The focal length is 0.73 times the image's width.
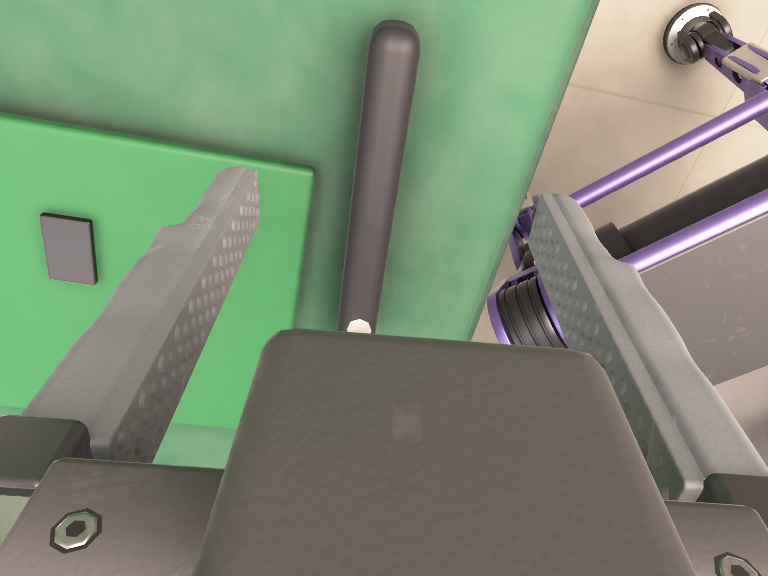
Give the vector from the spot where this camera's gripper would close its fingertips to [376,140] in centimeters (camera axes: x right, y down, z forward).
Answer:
(-0.7, -3.5, 5.9)

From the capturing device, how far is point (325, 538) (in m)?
0.03

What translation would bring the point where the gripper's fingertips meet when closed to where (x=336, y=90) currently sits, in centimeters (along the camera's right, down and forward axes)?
(-2.4, -6.1, 7.6)

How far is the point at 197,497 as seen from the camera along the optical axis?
6.0cm

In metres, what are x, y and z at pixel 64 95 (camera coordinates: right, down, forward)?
(-0.139, -0.084, 0.246)

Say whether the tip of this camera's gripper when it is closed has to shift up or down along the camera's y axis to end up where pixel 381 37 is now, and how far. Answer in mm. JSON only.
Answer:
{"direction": "up", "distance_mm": 68}

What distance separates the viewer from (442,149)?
10.08 inches

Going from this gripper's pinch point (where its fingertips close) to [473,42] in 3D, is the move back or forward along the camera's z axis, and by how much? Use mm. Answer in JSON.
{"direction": "forward", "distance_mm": 64}

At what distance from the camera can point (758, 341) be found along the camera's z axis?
1.698ft

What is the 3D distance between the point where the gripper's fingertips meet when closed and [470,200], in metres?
0.11

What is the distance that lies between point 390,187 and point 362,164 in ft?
0.05

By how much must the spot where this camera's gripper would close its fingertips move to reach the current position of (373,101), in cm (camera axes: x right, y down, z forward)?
(-0.8, -4.8, 5.1)

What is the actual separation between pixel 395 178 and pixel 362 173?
14mm

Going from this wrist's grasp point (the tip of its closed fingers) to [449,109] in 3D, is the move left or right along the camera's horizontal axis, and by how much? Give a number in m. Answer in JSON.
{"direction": "right", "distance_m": 0.025}

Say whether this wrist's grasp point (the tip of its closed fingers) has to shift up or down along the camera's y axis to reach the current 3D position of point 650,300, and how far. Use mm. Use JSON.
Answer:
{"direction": "down", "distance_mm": 27}

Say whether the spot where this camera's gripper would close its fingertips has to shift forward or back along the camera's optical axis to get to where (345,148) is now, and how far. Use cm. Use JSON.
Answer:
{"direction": "forward", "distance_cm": 9.0}

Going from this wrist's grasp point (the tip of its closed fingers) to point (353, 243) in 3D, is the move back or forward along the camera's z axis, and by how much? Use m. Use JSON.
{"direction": "forward", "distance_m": 0.088}

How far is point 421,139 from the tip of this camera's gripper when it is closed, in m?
0.10

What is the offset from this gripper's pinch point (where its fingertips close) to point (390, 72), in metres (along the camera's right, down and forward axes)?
(-0.002, -0.057, 0.044)

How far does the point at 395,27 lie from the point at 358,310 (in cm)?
12.6
